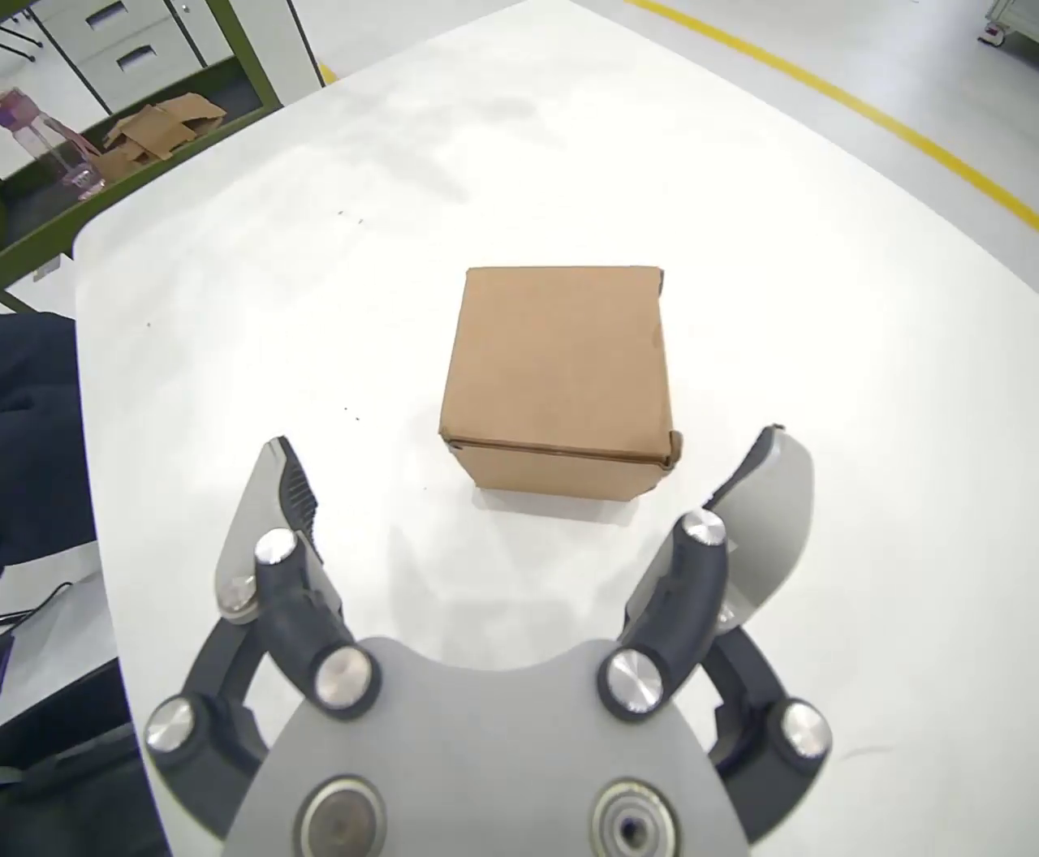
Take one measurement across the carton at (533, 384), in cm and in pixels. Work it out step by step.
True size ≈ 8.2 cm
Edges: (446, 384), (668, 384)
Size in pixels = 668 - 446 = 222 px
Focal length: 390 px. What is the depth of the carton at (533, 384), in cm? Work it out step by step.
Distance from the camera = focal length × true size / size in pixels = 390 × 8.2 / 222 = 14.4 cm
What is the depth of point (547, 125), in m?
0.33
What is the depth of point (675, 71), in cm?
34.1
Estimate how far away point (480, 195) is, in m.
0.30
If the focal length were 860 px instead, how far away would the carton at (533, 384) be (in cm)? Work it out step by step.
Distance from the camera = focal length × true size / size in pixels = 860 × 8.2 / 222 = 31.8 cm
